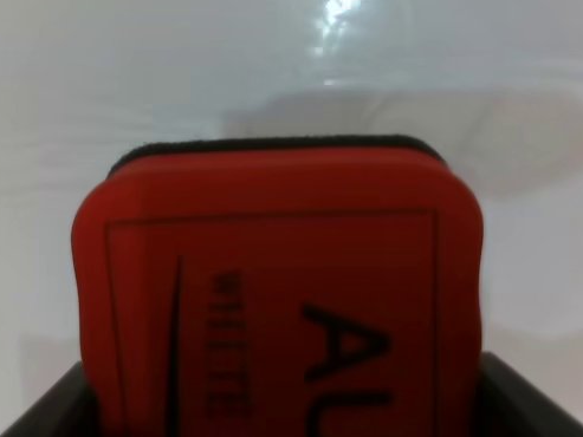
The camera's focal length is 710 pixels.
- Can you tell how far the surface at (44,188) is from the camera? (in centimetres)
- The camera is separated from the surface at (44,188) by 21.0 cm.
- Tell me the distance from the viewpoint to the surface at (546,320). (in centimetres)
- The surface at (546,320) has a depth from the camera of 22.2 cm.
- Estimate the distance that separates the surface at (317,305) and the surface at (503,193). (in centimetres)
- The direct distance between the surface at (317,305) and the surface at (503,193) works out to 12.8 cm.
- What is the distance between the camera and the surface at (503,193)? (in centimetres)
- Along the camera's viewing axis, the surface at (503,193) is 21.2 cm out.
